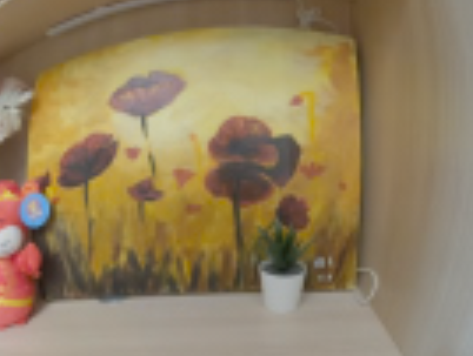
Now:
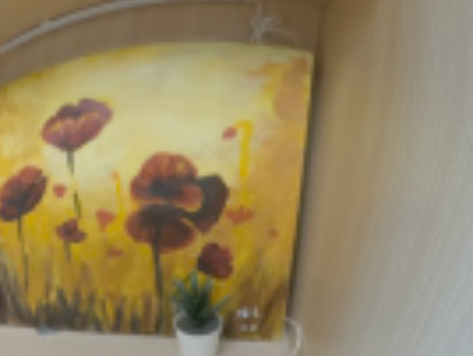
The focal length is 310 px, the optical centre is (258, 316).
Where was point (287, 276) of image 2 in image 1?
[357, 226]
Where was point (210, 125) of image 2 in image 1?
[278, 93]
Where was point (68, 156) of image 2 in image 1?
[142, 121]
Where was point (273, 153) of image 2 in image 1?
[335, 117]
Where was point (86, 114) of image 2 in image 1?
[158, 84]
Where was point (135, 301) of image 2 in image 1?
[214, 256]
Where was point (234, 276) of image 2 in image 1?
[311, 226]
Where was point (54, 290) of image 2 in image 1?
[124, 253]
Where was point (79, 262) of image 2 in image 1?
[154, 221]
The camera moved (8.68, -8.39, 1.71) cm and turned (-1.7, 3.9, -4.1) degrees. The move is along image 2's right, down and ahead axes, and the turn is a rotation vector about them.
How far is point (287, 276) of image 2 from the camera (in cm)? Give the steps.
Same point in image 1: (357, 226)
Lens distortion: too large to triangulate
Depth by eye ≈ 41.7 cm
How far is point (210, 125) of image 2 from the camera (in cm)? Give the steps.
Same point in image 1: (278, 93)
Lens distortion: too large to triangulate
Depth by eye ≈ 32.1 cm
